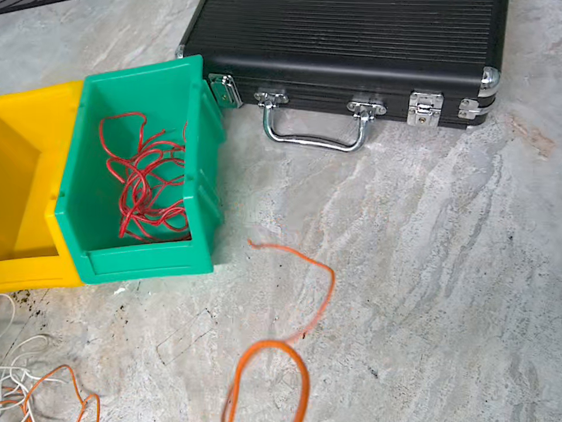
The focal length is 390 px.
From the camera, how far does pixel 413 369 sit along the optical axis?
293 mm

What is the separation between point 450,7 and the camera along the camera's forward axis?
13.73 inches

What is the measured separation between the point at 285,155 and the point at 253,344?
173 millimetres

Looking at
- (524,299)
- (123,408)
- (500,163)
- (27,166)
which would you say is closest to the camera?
(524,299)

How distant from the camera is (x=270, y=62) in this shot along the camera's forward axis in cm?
36.7

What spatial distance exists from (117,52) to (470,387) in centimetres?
52.3

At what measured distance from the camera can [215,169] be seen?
1.293ft

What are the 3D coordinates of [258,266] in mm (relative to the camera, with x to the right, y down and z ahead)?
(-19, 47, 352)

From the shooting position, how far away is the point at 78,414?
1.071ft

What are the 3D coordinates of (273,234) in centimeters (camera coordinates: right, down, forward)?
(-0.6, 2.1, 36.2)

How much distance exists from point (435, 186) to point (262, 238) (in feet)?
0.522

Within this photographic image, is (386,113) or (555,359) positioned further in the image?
(386,113)

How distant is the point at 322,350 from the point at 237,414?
81mm

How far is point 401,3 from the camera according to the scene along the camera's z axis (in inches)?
14.25

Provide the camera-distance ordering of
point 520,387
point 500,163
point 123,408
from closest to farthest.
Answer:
point 520,387, point 123,408, point 500,163

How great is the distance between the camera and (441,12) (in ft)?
1.142

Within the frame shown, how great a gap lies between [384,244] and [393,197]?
0.141 ft

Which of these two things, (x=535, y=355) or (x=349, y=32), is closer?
(x=535, y=355)

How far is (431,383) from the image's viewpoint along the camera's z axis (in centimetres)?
28.7

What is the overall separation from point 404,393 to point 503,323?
0.292ft

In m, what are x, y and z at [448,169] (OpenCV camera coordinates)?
(0.150, -0.034, 0.356)

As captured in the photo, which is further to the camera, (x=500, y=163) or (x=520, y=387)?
(x=500, y=163)

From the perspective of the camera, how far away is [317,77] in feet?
1.173
